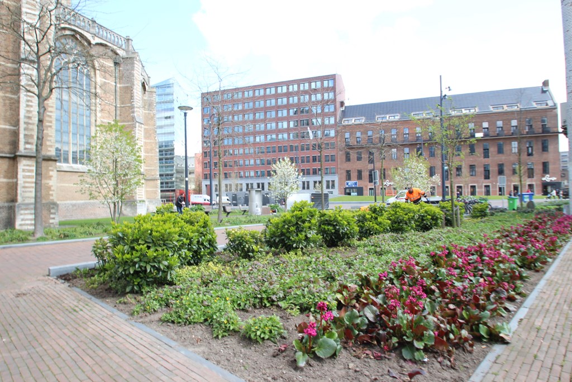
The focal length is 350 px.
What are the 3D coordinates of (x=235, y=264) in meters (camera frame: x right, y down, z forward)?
(-1.01, 1.46, 6.94)

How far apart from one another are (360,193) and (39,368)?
65.5m

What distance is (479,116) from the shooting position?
59.9 meters

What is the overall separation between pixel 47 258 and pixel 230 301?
757 centimetres

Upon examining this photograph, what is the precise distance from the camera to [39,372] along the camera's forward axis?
3207mm

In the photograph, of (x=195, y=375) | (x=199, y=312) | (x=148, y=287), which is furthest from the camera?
(x=148, y=287)

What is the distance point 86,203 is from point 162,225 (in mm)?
21758

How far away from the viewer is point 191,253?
6.86 meters

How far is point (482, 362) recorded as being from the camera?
3.07 m

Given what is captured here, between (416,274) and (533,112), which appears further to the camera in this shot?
(533,112)

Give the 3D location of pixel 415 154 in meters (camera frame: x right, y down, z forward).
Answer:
(13.80, -3.86, 37.03)

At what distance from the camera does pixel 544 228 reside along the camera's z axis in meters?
10.9

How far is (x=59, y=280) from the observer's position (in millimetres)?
6863

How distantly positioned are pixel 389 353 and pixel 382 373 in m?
0.33

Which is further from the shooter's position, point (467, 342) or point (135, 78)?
point (135, 78)

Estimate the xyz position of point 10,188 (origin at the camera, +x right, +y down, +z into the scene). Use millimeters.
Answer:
(-13497, -137, 17094)

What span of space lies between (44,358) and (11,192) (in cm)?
1764

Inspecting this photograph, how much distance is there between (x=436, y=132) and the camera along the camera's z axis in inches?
555

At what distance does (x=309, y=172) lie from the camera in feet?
246

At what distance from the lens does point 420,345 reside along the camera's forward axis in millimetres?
3123

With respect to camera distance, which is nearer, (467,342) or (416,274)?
(467,342)

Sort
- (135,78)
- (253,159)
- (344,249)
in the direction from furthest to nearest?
(253,159) > (135,78) > (344,249)

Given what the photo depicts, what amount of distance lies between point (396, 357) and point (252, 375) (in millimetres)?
1319
